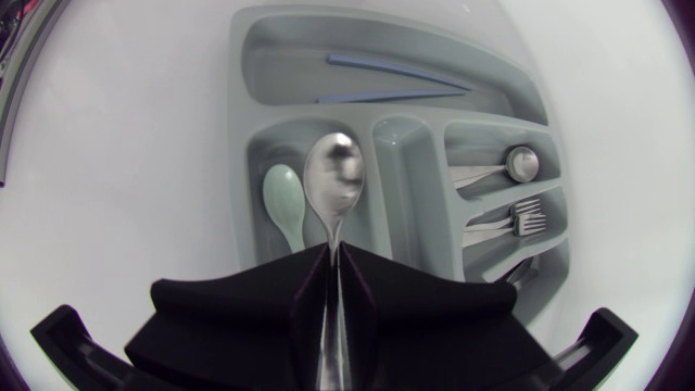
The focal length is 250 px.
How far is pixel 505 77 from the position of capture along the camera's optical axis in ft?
0.79

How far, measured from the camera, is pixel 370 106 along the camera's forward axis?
134 mm

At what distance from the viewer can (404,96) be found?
19.9 centimetres

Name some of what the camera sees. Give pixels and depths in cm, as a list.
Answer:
- organizer (240, 88): 11.8 cm
- pale spoon (283, 209): 13.8 cm

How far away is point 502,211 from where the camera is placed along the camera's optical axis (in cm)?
21.4

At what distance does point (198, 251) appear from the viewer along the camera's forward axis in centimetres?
12.4

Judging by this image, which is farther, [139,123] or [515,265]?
[515,265]

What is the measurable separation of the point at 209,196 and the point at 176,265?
48 millimetres

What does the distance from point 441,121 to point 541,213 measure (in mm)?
221

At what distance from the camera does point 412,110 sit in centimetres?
14.2

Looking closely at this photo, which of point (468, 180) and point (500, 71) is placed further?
point (500, 71)

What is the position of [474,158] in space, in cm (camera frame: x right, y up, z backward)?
(13.3, 2.5, -21.5)

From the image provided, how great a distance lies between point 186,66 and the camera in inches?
5.44

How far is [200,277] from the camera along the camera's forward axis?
0.401ft

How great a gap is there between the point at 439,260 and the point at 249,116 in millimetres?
138

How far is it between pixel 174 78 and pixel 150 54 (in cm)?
3.7

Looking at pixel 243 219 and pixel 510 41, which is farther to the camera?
pixel 510 41

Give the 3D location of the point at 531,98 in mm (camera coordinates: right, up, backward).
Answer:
(257, 112, -238)
